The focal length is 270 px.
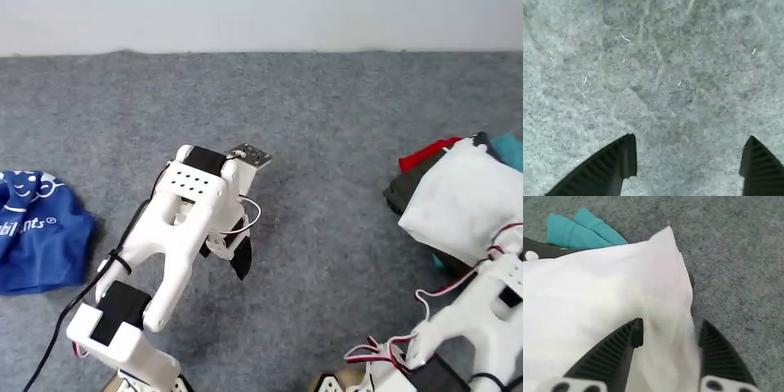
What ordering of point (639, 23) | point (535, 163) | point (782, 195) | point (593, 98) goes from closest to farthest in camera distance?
point (782, 195)
point (639, 23)
point (593, 98)
point (535, 163)

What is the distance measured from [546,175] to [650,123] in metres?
0.095

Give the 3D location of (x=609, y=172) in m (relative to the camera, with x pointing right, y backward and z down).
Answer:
(-0.017, -0.104, 0.028)

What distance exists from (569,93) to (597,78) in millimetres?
21

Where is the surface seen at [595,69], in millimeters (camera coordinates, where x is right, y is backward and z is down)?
(-34, -162, -17)

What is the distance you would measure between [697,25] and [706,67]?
0.090ft

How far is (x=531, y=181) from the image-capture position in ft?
0.708

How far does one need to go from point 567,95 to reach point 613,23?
0.185ft

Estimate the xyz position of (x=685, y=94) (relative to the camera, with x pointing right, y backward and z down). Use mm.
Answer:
(21, -176, -3)

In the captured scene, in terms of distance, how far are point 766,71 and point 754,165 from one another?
3.28 inches

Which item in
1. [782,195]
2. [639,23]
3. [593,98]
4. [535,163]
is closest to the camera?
[782,195]

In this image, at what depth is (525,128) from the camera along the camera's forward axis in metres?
0.185

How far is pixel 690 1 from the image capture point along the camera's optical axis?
14.2cm

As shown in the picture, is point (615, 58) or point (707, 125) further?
point (707, 125)

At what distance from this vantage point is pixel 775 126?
0.197 metres

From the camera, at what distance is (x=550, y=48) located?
0.153 meters

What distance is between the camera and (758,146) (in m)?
0.116

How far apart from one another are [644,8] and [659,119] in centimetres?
7.6

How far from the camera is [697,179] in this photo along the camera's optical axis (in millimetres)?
227

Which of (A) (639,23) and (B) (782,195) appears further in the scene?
(A) (639,23)

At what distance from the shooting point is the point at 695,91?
0.576 feet

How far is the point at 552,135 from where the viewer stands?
0.623 ft

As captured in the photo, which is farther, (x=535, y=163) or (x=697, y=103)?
(x=535, y=163)
